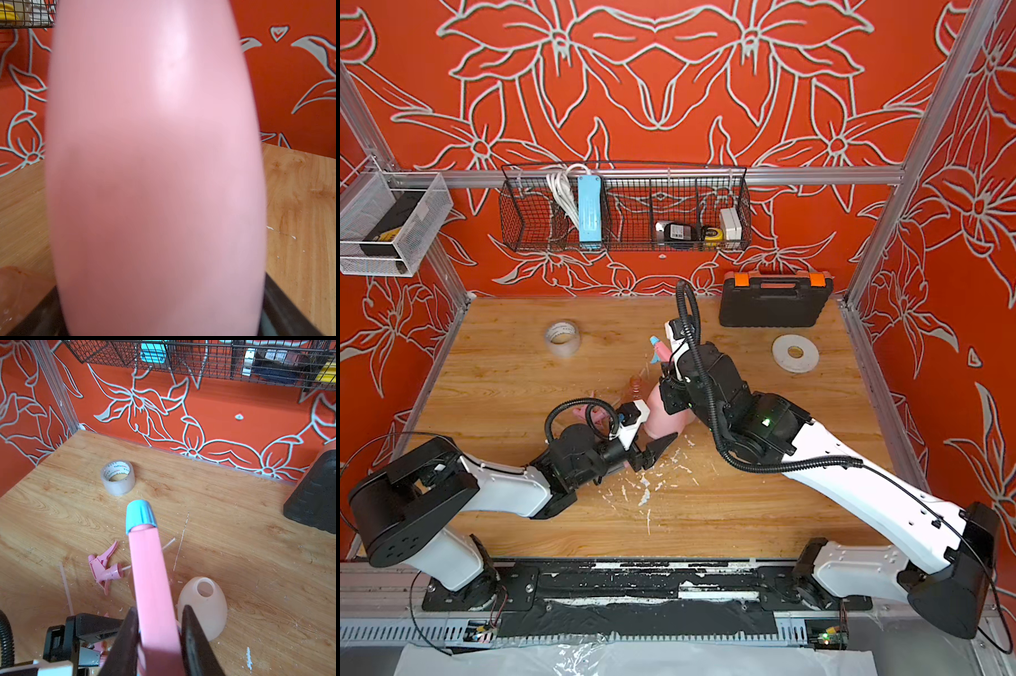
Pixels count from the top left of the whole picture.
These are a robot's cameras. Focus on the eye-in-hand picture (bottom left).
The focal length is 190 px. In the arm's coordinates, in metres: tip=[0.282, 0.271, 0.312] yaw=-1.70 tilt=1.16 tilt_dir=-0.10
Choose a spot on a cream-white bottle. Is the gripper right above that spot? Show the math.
Cream-white bottle: pixel (203, 604)
Spot straight below the gripper: (162, 616)
Gap right in the image ≈ 0.041 m
Gap up in the image ≈ 0.047 m
Image right, in the arm's axes = (cos(yaw), sin(yaw)) = (cos(-1.70), sin(-1.70)) = (-0.129, -0.992)
Image up, in the arm's axes = (-sin(yaw), cos(yaw)) = (0.992, -0.129)
Move = gap right × image right + gap up × image up = 0.041 × (-0.129, -0.992) + 0.047 × (0.992, -0.129) = (0.041, -0.047) m
Target = tip + move = (0.282, 0.271) + (0.041, -0.047) = (0.323, 0.224) m
Distance to move = √(0.041² + (-0.047)²) = 0.062 m
Lined up (within 0.02 m)? 0.062 ≥ 0.02, so no
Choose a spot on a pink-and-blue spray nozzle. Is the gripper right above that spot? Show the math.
Pink-and-blue spray nozzle: pixel (148, 565)
Spot straight below the gripper: (162, 616)
Gap right in the image ≈ -0.005 m
Gap up in the image ≈ 0.015 m
Image right, in the arm's axes = (cos(yaw), sin(yaw)) = (cos(-1.70), sin(-1.70)) = (-0.129, -0.992)
Image up, in the arm's axes = (-sin(yaw), cos(yaw)) = (0.992, -0.129)
Move = gap right × image right + gap up × image up = -0.005 × (-0.129, -0.992) + 0.015 × (0.992, -0.129) = (0.016, 0.003) m
Target = tip + move = (0.282, 0.271) + (0.016, 0.003) = (0.298, 0.274) m
Distance to move = √(0.016² + 0.003²) = 0.016 m
Lined up (within 0.02 m)? 0.016 < 0.02, so yes
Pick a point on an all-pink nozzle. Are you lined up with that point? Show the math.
All-pink nozzle: pixel (102, 569)
Spot straight below the gripper: (162, 616)
Gap right in the image ≈ -0.149 m
Gap up in the image ≈ 0.145 m
Image right, in the arm's axes = (cos(yaw), sin(yaw)) = (cos(-1.70), sin(-1.70)) = (-0.129, -0.992)
Image up, in the arm's axes = (-sin(yaw), cos(yaw)) = (0.992, -0.129)
Move = gap right × image right + gap up × image up = -0.149 × (-0.129, -0.992) + 0.145 × (0.992, -0.129) = (0.163, 0.129) m
Target = tip + move = (0.282, 0.271) + (0.163, 0.129) = (0.445, 0.400) m
Distance to move = √(0.163² + 0.129²) = 0.208 m
Lined up (within 0.02 m)? 0.208 ≥ 0.02, so no
